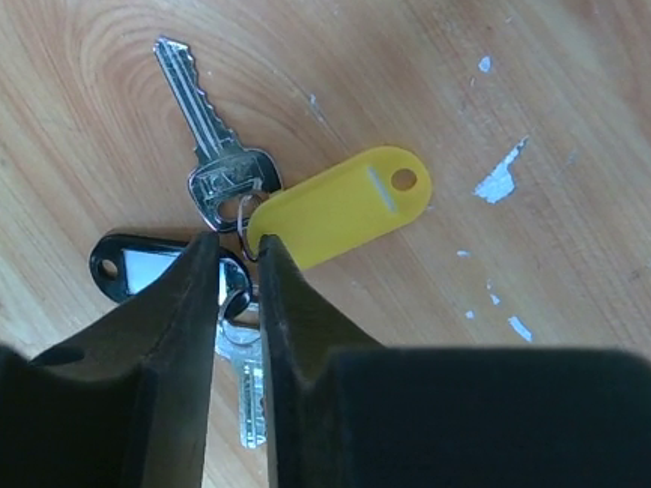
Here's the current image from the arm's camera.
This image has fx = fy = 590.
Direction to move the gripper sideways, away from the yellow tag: left.
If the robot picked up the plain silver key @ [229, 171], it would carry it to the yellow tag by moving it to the right in the frame.
